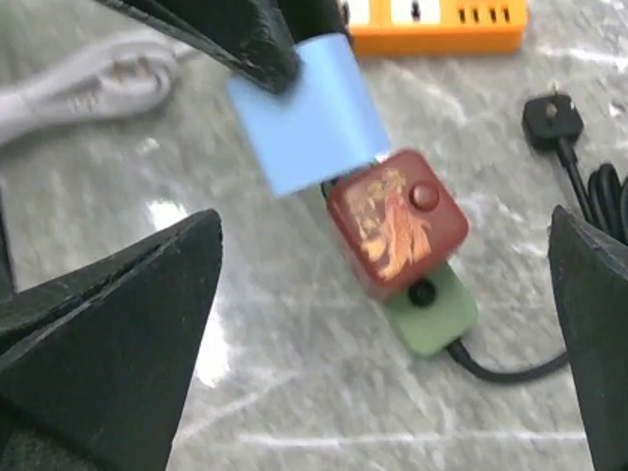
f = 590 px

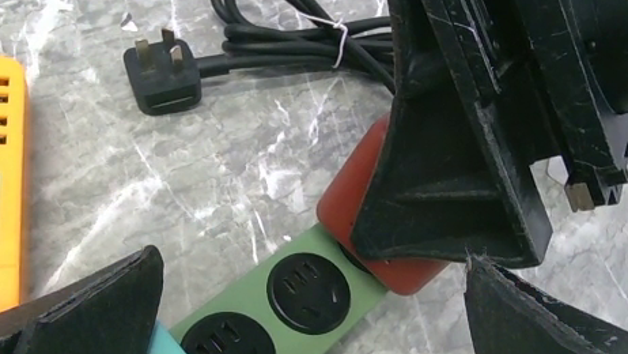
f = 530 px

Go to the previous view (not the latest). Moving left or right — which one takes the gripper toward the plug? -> right
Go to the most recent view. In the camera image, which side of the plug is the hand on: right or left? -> right
